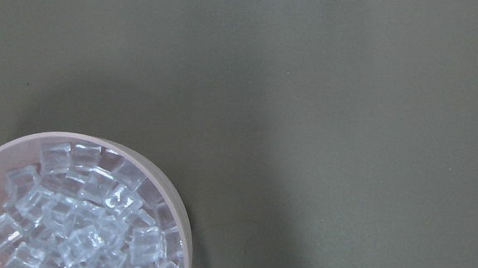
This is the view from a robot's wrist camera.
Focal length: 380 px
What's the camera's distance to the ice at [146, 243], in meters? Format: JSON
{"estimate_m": 0.324}
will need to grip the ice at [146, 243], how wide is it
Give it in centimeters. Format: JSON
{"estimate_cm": 2.6}
